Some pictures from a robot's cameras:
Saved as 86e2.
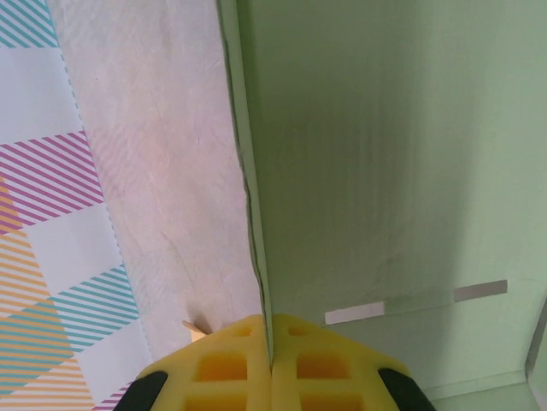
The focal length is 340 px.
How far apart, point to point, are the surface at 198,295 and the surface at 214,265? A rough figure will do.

approx 2 inches

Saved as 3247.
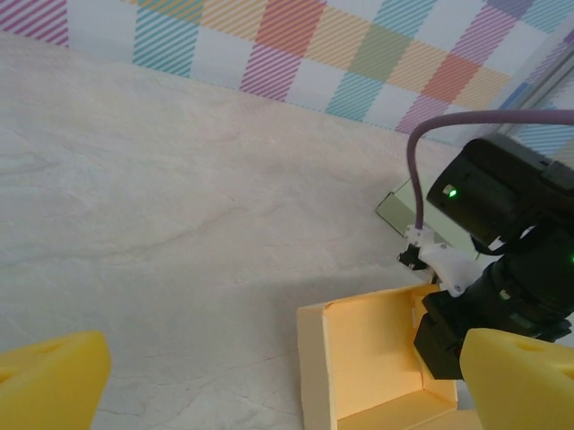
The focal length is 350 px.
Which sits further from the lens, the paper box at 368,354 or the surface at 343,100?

Probably the surface at 343,100.

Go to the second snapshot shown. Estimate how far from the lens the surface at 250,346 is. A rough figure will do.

Its depth is about 13 inches.

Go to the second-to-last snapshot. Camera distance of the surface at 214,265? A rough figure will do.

Roughly 11 inches.

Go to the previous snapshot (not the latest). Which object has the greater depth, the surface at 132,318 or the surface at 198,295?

The more distant is the surface at 132,318.

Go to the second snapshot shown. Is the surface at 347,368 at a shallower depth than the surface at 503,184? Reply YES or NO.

NO

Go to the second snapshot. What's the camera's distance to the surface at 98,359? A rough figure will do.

Depth: 3 inches.

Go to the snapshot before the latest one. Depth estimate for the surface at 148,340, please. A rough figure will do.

Close to 18 inches.

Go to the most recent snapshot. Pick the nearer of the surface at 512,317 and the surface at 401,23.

Looks like the surface at 512,317.

